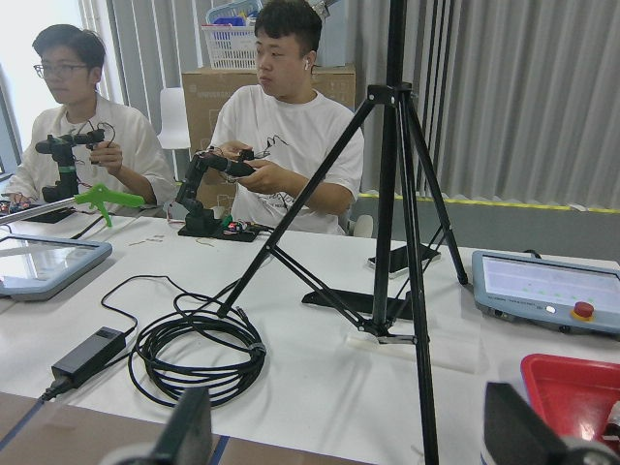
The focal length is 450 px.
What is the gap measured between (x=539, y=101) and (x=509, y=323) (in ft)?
8.669

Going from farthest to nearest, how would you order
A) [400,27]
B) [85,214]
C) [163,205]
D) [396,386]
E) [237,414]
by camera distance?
[163,205] > [85,214] > [396,386] > [237,414] > [400,27]

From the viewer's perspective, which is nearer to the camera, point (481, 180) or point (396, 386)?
point (396, 386)

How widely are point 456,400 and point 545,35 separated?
2887mm

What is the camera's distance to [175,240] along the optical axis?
1113 mm

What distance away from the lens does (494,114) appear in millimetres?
3045

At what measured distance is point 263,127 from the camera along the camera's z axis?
1.482 metres

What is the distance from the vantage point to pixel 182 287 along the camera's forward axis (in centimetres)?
92.5

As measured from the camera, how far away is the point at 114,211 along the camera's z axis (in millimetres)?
1318

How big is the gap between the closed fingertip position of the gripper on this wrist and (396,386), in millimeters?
555

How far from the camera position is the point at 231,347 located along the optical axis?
75.3 cm

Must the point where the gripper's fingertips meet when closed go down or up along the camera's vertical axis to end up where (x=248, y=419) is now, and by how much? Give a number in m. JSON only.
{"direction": "down", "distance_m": 0.201}

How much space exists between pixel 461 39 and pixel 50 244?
108.14 inches

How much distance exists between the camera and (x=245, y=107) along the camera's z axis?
1515mm

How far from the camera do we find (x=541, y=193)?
320.3 cm

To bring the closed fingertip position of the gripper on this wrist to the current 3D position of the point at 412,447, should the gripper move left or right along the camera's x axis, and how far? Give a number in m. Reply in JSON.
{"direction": "right", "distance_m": 0.117}

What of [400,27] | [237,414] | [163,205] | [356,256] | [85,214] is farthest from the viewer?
[163,205]

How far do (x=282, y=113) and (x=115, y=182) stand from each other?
58.9 cm

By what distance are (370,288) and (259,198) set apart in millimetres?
660

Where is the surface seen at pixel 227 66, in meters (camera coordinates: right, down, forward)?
(-0.471, -0.923, 2.503)

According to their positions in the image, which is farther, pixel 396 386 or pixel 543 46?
pixel 543 46

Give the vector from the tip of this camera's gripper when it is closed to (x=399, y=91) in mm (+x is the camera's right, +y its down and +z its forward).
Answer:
(96, -231, 393)

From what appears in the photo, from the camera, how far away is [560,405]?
0.626m

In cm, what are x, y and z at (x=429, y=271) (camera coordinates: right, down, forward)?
(25.3, 8.5, 97.2)

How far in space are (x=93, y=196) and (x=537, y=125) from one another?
2.865 meters

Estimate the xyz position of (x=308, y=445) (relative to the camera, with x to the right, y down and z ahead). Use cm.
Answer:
(-0.5, 27.6, 58.4)

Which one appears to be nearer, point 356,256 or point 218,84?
point 356,256
